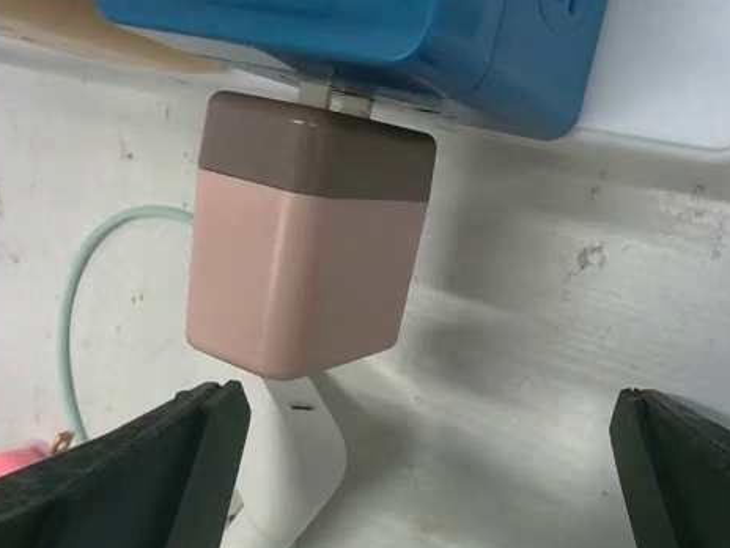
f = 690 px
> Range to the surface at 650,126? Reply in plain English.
Maybe 11.9 centimeters.
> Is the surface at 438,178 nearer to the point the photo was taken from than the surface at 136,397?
yes
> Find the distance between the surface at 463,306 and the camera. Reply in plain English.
17.0 centimeters, roughly.
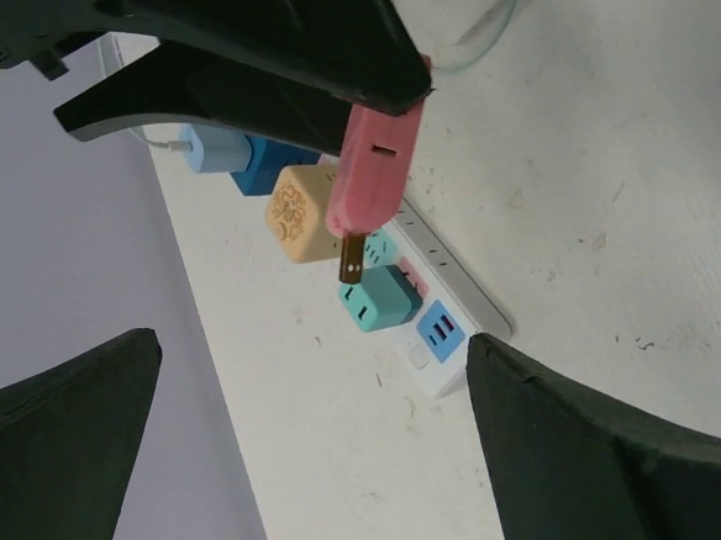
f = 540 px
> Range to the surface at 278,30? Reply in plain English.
Maybe 13.6 centimeters.
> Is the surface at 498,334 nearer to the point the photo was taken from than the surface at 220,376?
yes
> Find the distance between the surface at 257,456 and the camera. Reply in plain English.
70.3 centimeters, roughly.
